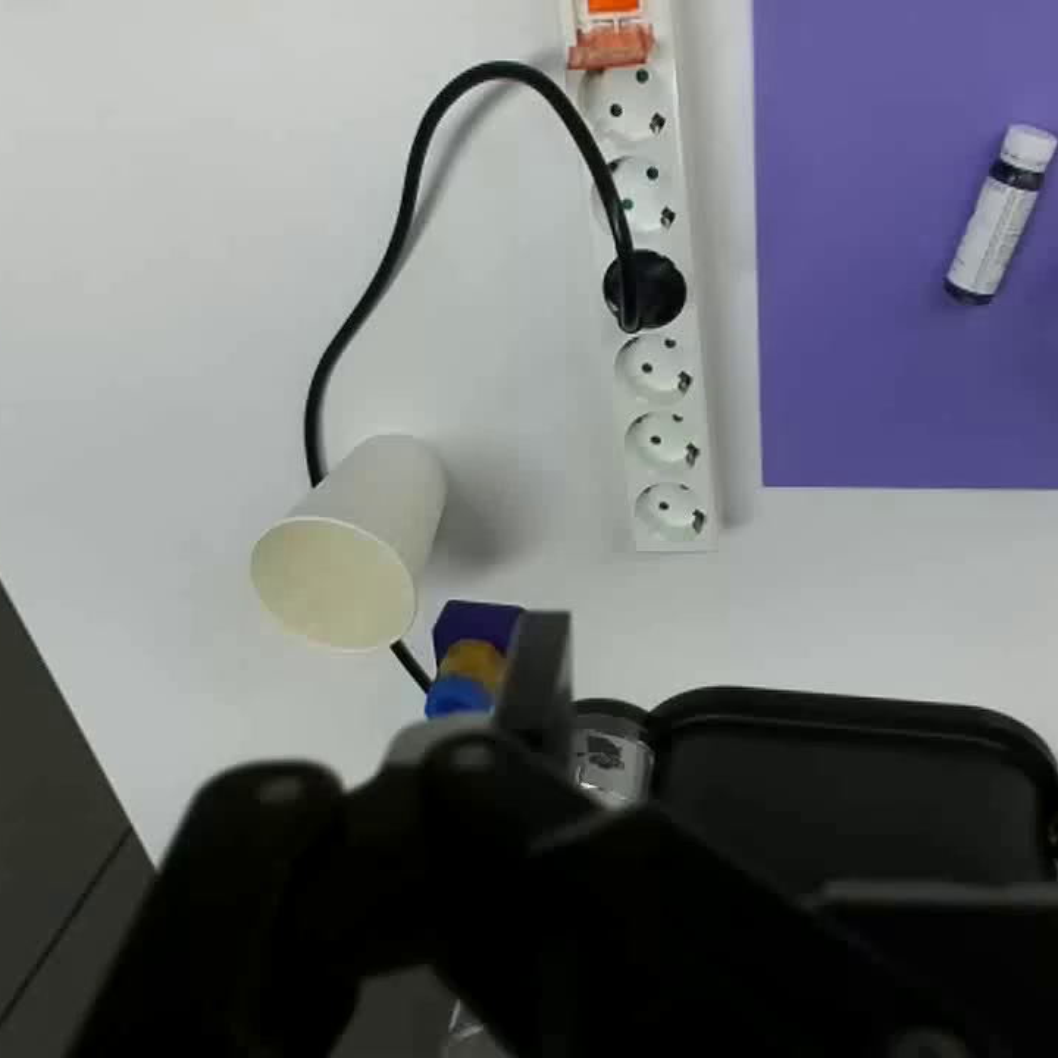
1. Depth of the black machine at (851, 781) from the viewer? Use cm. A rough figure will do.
66cm or so.
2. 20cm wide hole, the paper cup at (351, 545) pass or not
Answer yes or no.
yes
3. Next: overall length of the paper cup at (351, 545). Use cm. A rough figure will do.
Probably 12cm.
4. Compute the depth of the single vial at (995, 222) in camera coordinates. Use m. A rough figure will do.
Estimated at 0.48m.
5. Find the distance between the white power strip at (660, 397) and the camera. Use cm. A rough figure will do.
The depth is 55cm.
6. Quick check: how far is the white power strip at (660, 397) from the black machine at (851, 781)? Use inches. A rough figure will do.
It's about 11in.
